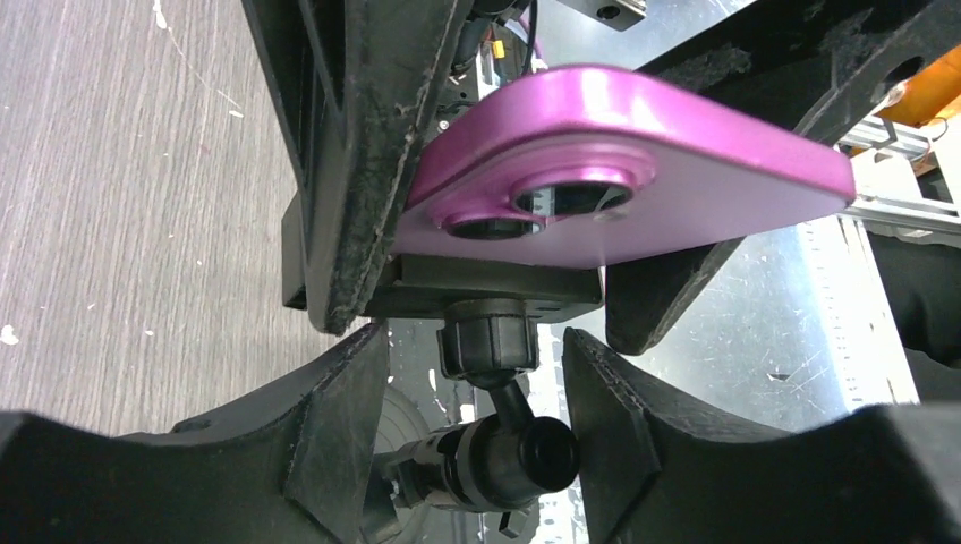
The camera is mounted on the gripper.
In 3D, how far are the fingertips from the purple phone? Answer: Distance is 98 mm.
